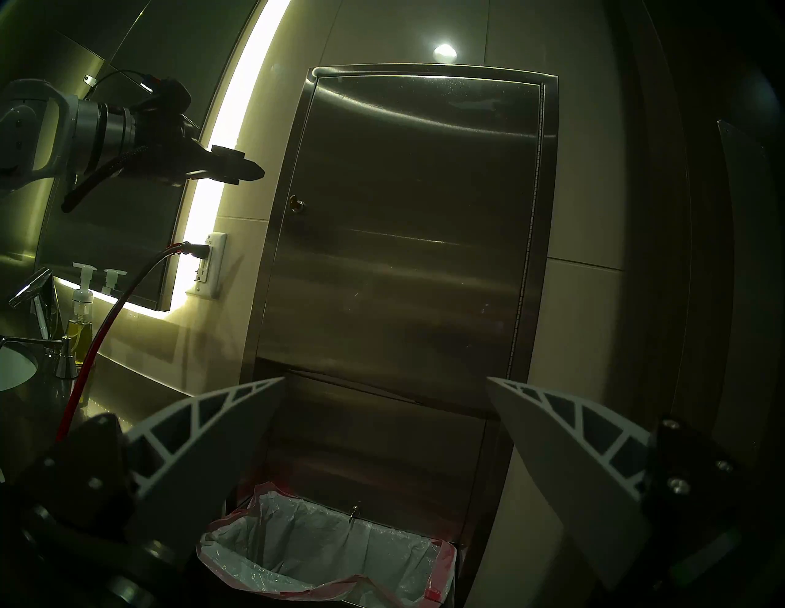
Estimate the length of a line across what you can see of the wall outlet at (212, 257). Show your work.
Actual span ≈ 12.0 cm
Edges: (201, 297), (220, 232)
Span in pixels = √((220 - 201)² + (297 - 232)²) = 68 px
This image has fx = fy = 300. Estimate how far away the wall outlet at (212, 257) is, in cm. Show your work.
Depth = focal length · actual span / span in pixels = 300 · 12.0 / 68 = 52.9 cm
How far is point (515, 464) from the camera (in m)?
0.41
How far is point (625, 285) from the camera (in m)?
0.38
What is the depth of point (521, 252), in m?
0.41
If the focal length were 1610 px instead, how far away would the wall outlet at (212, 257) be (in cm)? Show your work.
Depth = focal length · actual span / span in pixels = 1610 · 12.0 / 68 = 284.1 cm
